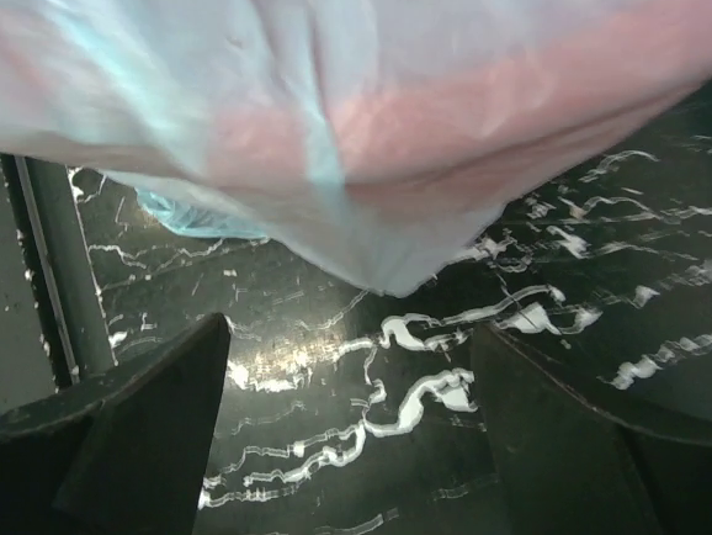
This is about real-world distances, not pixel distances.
Distance (point <340, 490>, point <30, 355>) = 21.9 centimeters
point <639, 343> z distance from camera = 26.5 centimeters
distance point <4, 369> to point <639, 343> = 39.1 centimeters
point <495, 345>–point <95, 512> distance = 9.2 centimeters
distance camera to point <415, 334> = 28.1 centimeters
sensor-to-point <340, 490> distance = 28.2 centimeters
